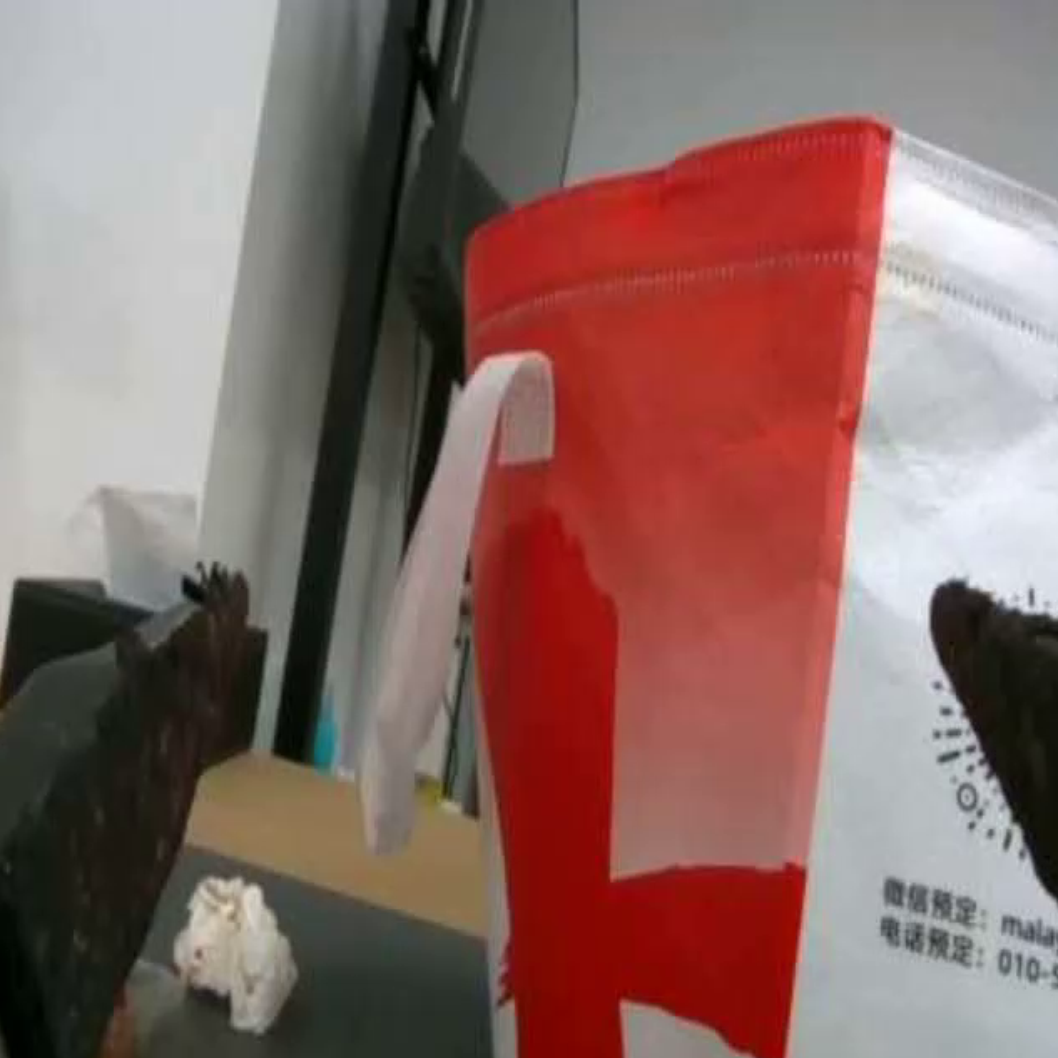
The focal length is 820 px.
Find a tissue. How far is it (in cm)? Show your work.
Pixel: (233, 950)
Edge pixels: (180, 934), (296, 973)
Span in pixels = √((296 − 180)² + (973 − 934)²) = 122 px
Actual span ≈ 6.0 cm
Depth = focal length × actual span / span in pixels = 820 × 6.0 / 122 = 40.3 cm
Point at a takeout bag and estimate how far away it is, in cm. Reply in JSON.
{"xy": [808, 373], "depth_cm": 18.8}
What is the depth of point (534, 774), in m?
0.228
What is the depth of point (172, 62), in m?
0.862
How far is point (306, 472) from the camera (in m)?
1.125
